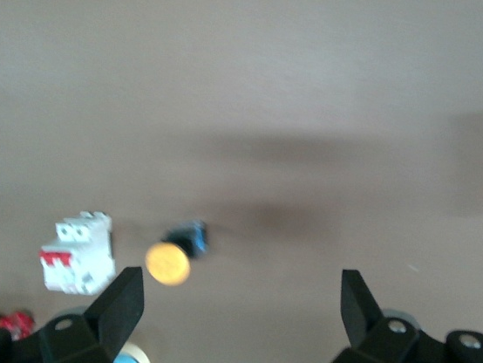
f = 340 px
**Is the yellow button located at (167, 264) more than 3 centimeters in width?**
yes

